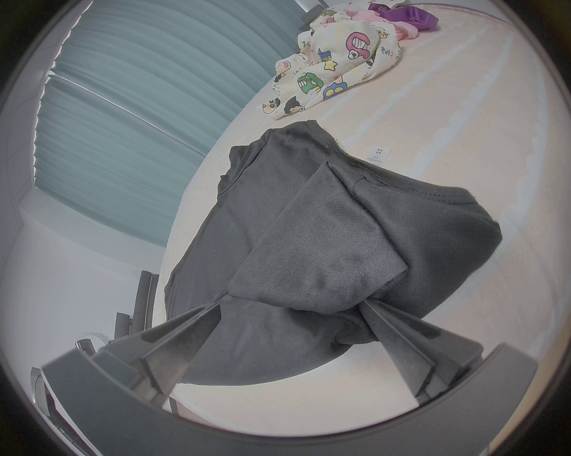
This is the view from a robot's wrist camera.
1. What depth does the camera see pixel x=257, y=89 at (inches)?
42.6 in
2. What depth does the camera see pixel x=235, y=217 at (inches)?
9.2 in
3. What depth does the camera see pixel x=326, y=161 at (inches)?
5.5 in
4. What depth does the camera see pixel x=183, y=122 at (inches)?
42.7 in
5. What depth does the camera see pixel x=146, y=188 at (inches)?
54.4 in
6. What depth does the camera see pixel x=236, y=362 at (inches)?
4.8 in
